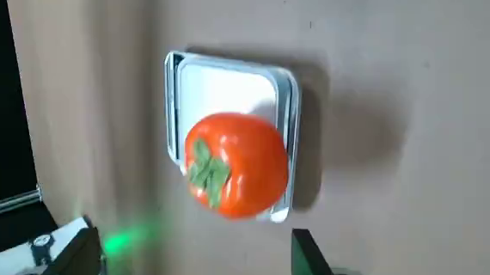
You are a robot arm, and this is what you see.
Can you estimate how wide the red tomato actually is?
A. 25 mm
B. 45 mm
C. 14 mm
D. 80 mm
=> D
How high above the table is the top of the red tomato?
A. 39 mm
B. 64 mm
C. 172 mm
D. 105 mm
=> D
